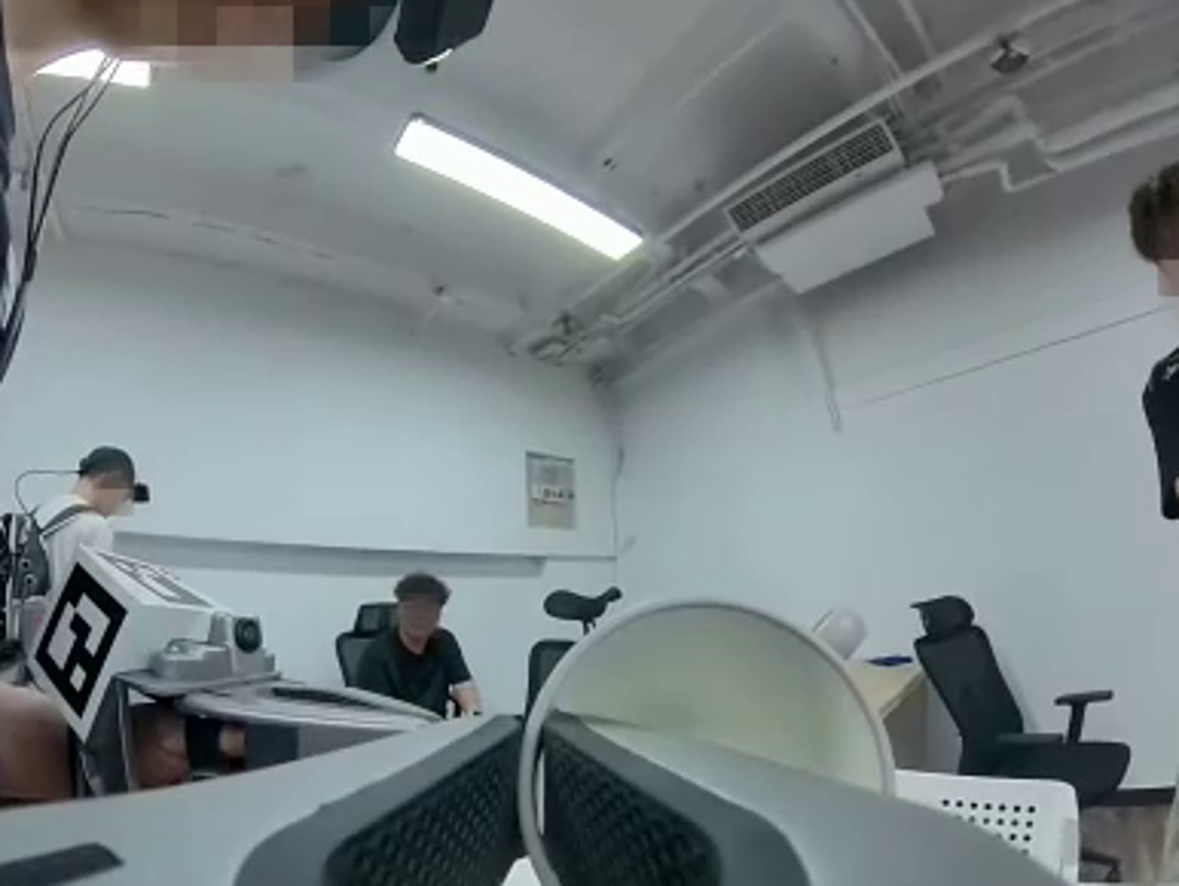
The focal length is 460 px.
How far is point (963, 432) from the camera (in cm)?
181.6
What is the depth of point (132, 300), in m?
2.072
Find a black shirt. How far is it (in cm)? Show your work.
Pixel: (395, 670)
Endpoints: (368, 647), (467, 680)
Span in the image = √((467 − 368)² + (680 − 647)²) = 104 px
Actual span ≈ 46.2 cm
Depth = focal length × actual span ÷ span in the image = 460 × 46.2 ÷ 104 = 204.3 cm
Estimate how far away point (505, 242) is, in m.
2.759
